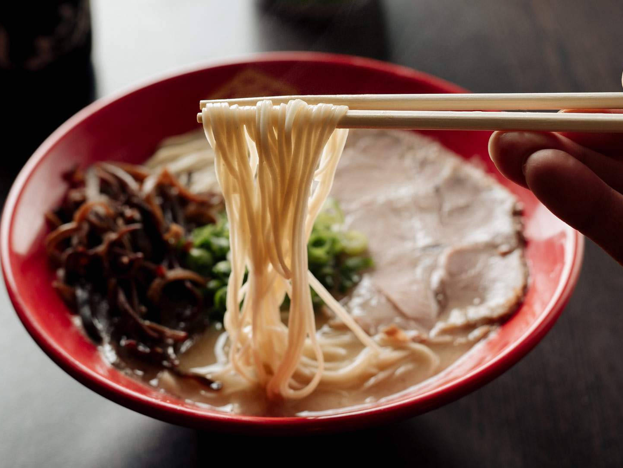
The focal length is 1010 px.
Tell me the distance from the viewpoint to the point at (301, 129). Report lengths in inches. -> The point at (301, 129) lies at roughly 12.0 in from the camera.
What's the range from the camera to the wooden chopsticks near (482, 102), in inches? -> The camera sees the wooden chopsticks near (482, 102) at a depth of 12.2 in.
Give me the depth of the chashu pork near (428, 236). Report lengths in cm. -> The depth of the chashu pork near (428, 236) is 41.3 cm.
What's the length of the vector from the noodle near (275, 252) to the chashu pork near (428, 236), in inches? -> Going straight from the noodle near (275, 252) to the chashu pork near (428, 236) covers 4.3 in.
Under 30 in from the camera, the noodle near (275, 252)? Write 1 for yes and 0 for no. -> 1
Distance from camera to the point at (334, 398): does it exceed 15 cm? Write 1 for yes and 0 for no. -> 1
